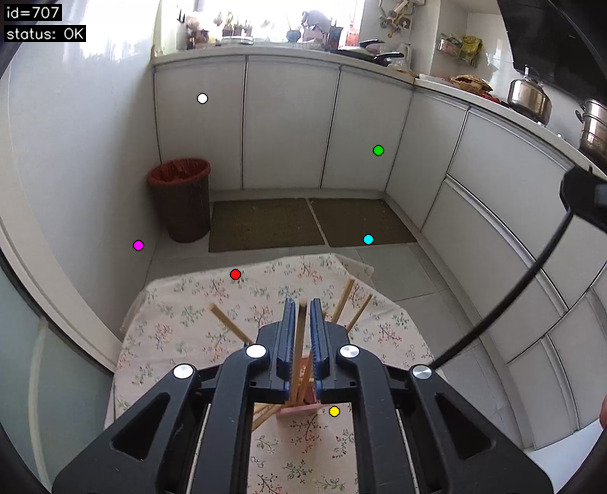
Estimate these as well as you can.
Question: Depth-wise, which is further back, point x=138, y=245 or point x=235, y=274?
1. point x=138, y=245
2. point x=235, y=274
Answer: 1.

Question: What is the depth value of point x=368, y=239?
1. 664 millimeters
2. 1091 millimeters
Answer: 2.

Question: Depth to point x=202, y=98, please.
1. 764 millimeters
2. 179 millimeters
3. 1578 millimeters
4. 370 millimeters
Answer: 1.

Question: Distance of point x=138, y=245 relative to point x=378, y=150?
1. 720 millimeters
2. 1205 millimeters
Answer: 2.

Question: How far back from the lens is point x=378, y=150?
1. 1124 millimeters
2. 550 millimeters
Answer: 1.

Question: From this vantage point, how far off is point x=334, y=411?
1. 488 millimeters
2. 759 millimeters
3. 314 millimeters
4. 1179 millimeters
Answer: 3.

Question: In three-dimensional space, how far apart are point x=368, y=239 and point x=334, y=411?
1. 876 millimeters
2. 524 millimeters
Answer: 1.

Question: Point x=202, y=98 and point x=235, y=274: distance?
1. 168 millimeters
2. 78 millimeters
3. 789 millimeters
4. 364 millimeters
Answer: 3.

